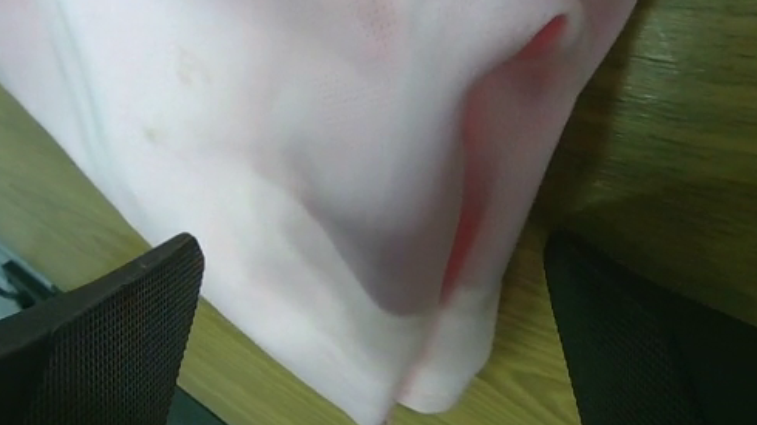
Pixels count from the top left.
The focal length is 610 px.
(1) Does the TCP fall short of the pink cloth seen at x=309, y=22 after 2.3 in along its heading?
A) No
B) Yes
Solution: A)
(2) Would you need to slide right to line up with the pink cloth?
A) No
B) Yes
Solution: A)
